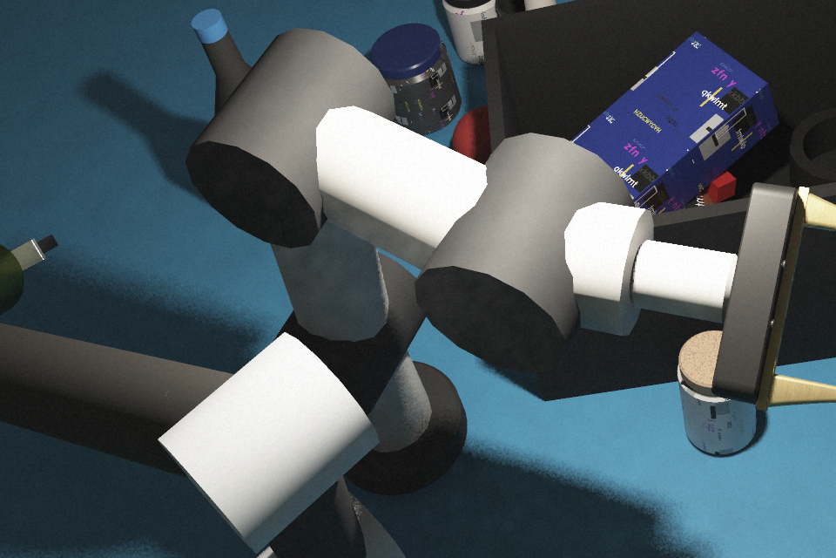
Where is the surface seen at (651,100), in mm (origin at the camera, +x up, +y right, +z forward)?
(164, 216, 1057)

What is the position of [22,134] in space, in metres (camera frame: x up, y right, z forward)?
(0.196, -0.539, 1.560)

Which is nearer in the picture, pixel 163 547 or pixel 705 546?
pixel 705 546

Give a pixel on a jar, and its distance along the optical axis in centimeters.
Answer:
(418, 77), 129.1 centimeters

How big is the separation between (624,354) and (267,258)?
0.454 m

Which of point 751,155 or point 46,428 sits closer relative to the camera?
point 46,428

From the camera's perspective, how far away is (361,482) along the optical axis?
1054 millimetres

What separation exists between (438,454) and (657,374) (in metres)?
0.215

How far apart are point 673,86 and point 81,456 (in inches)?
27.44

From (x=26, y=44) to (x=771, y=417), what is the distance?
1218 mm

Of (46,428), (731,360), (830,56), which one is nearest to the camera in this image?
(731,360)

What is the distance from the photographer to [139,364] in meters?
0.673

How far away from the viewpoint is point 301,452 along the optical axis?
594 millimetres

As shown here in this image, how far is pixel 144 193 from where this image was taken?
55.85 inches

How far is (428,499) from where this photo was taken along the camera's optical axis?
1050 millimetres

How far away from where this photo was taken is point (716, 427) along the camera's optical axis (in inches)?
38.01

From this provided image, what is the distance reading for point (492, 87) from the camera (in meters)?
1.047

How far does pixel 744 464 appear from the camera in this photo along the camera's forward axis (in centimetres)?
99.3
